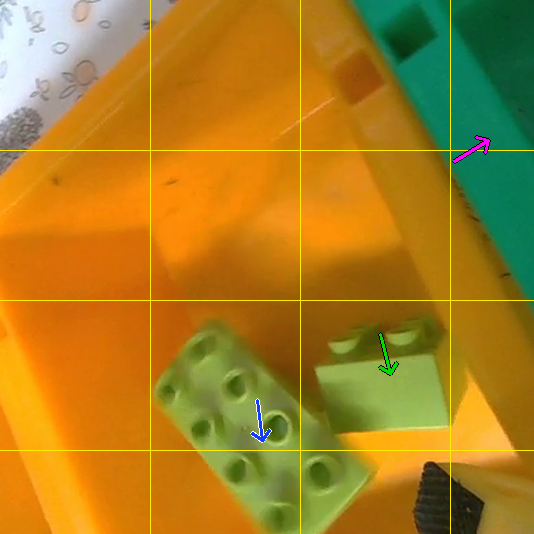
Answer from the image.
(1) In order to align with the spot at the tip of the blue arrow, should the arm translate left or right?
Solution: right
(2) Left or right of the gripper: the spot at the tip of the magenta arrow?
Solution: right
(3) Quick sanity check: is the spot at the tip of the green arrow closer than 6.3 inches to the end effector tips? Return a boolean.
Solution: true
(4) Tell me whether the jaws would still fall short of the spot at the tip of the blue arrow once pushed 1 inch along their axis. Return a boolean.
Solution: true
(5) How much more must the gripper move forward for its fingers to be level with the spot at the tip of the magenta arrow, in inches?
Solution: 0.3 inches
